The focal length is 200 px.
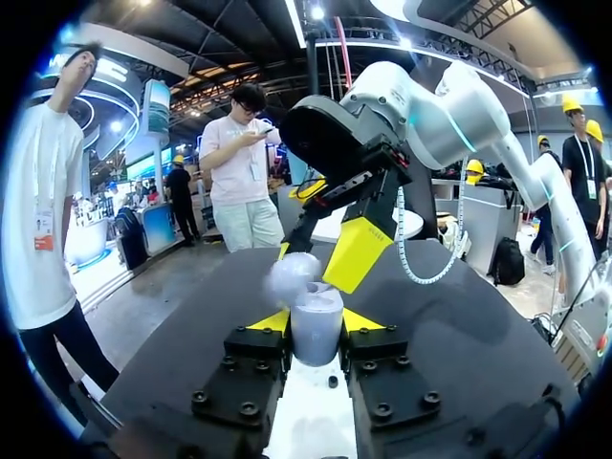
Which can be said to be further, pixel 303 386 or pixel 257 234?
pixel 257 234

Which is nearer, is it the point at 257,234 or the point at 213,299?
the point at 213,299

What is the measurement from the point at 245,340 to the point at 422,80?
6.36 metres

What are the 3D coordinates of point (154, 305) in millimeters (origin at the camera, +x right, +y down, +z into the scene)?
(-1476, 656, 1324)

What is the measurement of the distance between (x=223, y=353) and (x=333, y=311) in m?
0.25

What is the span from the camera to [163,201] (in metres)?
2.72

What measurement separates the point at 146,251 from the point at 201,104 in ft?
15.21

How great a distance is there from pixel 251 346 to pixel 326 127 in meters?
0.16

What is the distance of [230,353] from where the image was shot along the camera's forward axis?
6.7 centimetres

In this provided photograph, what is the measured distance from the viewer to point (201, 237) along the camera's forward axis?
10.702ft

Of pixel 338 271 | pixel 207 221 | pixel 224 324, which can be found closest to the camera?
pixel 338 271

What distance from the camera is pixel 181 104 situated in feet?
13.15

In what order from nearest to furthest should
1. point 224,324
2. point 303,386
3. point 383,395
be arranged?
point 383,395 → point 303,386 → point 224,324

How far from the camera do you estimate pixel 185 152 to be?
15.501 feet

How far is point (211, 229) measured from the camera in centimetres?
322.9

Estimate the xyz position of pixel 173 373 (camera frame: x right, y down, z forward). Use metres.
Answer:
(-0.195, 0.192, 0.174)

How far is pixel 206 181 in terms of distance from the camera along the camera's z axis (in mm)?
3398

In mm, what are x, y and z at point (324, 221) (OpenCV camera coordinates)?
(47, -64, 1004)

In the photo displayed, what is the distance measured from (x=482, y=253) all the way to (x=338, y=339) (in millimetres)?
2066

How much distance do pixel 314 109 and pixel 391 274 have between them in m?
0.38

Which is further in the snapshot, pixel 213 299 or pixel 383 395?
pixel 213 299

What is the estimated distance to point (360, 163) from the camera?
0.14 m

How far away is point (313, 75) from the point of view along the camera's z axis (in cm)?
231.6
